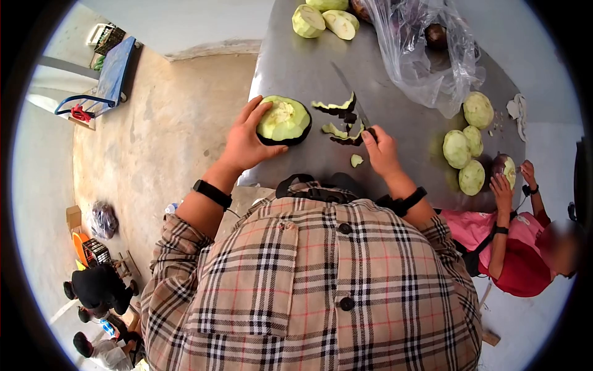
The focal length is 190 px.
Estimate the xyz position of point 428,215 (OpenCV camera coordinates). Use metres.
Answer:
(0.241, 0.058, 0.294)

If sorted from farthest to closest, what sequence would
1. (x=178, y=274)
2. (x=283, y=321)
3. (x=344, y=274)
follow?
(x=178, y=274) > (x=344, y=274) > (x=283, y=321)

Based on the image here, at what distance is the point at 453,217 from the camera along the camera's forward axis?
755mm

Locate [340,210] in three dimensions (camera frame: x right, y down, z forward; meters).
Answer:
(0.045, 0.028, 0.206)

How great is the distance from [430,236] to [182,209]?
1.435ft

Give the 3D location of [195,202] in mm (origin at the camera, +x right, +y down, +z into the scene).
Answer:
(-170, 28, 273)

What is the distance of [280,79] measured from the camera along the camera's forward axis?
40.3 cm

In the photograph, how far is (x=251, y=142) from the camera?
0.314 metres

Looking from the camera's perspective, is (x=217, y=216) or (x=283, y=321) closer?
(x=283, y=321)

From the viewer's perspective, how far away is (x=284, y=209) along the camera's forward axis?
0.267m

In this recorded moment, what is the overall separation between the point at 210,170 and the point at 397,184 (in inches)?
13.62

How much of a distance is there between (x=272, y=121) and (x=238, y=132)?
0.064 m

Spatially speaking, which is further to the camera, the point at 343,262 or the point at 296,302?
the point at 343,262

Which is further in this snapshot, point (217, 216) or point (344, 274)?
point (217, 216)

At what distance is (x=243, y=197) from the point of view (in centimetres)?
127.6

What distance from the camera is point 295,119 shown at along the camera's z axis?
33.4 cm

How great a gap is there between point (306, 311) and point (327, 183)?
332 mm

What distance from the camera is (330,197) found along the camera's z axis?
11.21 inches

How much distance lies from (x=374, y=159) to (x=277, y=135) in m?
0.189

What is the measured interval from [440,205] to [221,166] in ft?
2.159

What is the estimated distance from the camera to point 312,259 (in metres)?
0.158

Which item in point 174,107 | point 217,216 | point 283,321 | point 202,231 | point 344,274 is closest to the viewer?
point 283,321

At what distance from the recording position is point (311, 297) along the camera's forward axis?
13.6cm
